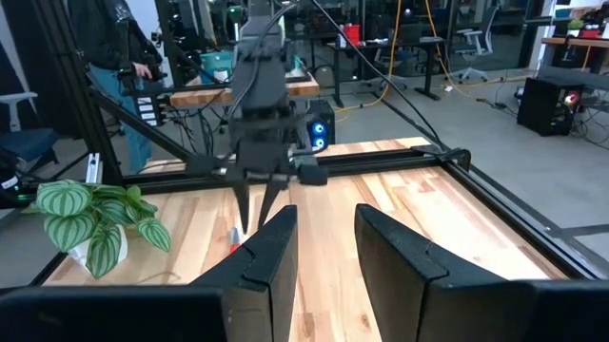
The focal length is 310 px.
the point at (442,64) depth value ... 4980 mm.
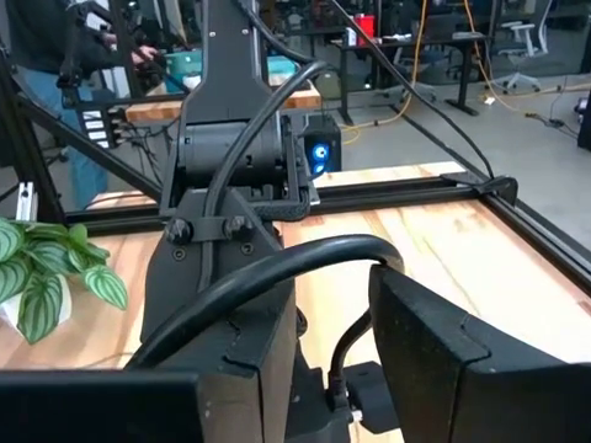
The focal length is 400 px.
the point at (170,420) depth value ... 34 mm.
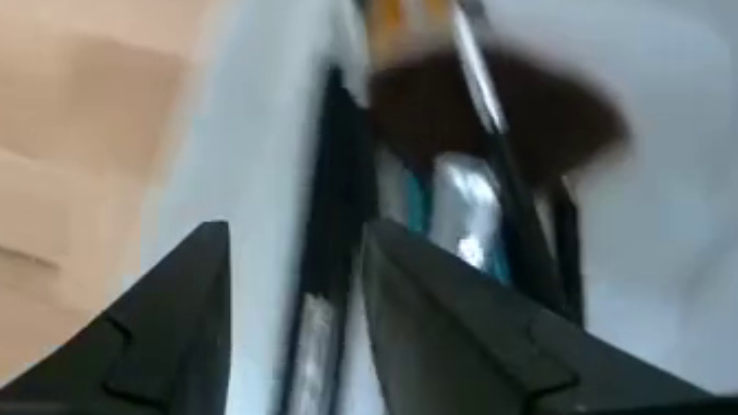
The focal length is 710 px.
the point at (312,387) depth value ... 205 mm.
